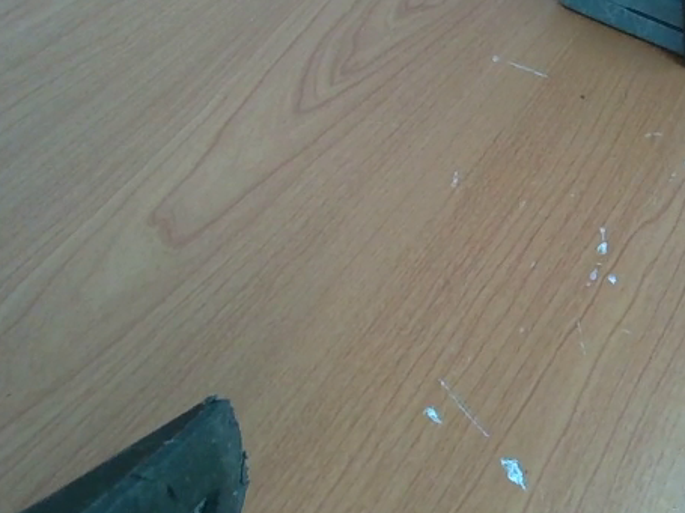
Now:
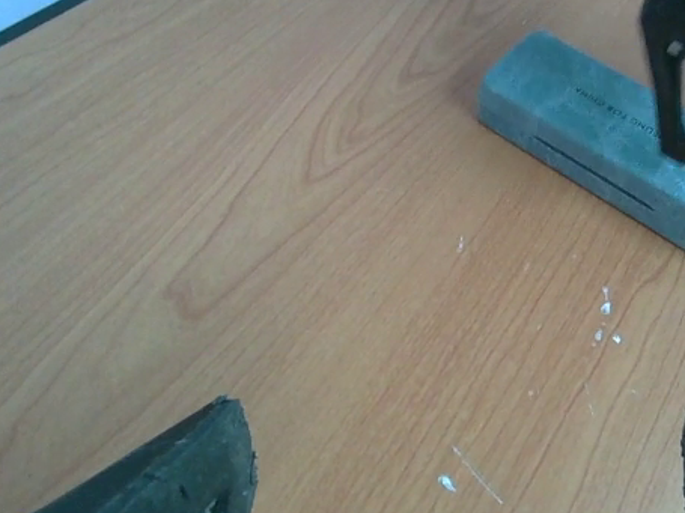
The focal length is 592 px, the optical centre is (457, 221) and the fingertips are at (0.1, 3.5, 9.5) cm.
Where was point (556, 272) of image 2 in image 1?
[552, 210]
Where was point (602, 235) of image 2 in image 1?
[602, 175]
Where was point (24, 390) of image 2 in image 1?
[2, 312]
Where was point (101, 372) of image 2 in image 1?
[82, 296]
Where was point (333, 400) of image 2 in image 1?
[319, 331]
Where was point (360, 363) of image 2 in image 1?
[347, 295]
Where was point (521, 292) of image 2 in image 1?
[516, 229]
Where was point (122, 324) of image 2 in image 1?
[104, 249]
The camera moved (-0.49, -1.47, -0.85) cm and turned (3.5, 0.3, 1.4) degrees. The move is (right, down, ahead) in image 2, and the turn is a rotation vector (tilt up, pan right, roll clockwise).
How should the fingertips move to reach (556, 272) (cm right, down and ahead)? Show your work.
Same point in image 1: (552, 210)
Lens distortion: small
Corrected for the turn = (552, 210) rotated by (-3.5, -0.3, -1.4) degrees = (549, 244)
Shift in y = 244 − 272 = -28 px
Pixels from centre = 244 − 221 = 23 px
Depth = (focal length × move down − pixels from centre × move ahead) ÷ shift = (592 × (-1.47) − 23 × (-0.85)) ÷ (-28) = (-870.24 − (-19.55)) ÷ (-28) = -850.69 ÷ (-28) = 30.4 cm
Right of the camera = (x − centre x) × depth ÷ focal length = (556 − 457) × 30.4 ÷ 592 = 5.1 cm
Down from the camera = (y − centre y) × depth ÷ focal length = (272 − 221) × 30.4 ÷ 592 = 2.6 cm
From the fingertips = (right, down, depth) − fingertips = (5.1, 2.6, 30.4) − (0.1, 3.5, 9.5) = (5.0, -0.9, 20.9) cm
Would closing now pinch that exact spot? no
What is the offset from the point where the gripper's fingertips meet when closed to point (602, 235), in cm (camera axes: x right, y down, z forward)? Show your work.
Same point in image 1: (602, 175)
Lens distortion: small
Corrected for the turn = (602, 175) rotated by (-3.5, -0.3, -1.4) degrees = (598, 208)
Shift in y = 208 − 235 = -27 px
Pixels from centre = 208 − 221 = -13 px
Depth = (focal length × move down − pixels from centre × move ahead) ÷ shift = (592 × (-1.47) − (-13) × (-0.85)) ÷ (-27) = (-870.24 − 11.05) ÷ (-27) = -881.29 ÷ (-27) = 32.6 cm
Right of the camera = (x − centre x) × depth ÷ focal length = (602 − 457) × 32.6 ÷ 592 = 8.0 cm
Down from the camera = (y − centre y) × depth ÷ focal length = (235 − 221) × 32.6 ÷ 592 = 0.8 cm
From the fingertips = (right, down, depth) − fingertips = (8.0, 0.8, 32.6) − (0.1, 3.5, 9.5) = (7.9, -2.7, 23.1) cm
Would closing now pinch that exact spot? no
